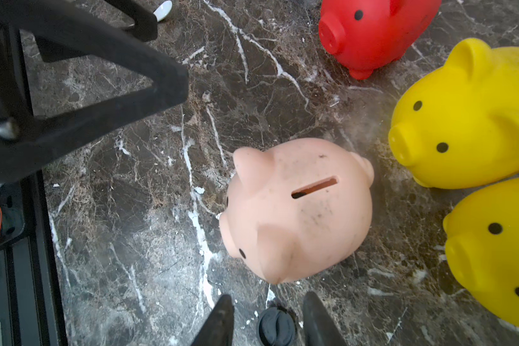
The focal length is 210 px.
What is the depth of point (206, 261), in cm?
22.6
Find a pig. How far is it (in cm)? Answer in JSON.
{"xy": [370, 27], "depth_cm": 19.6}
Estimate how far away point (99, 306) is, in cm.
22.5
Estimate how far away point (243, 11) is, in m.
0.319
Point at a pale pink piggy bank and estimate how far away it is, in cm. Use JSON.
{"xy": [296, 217], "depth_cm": 12.7}
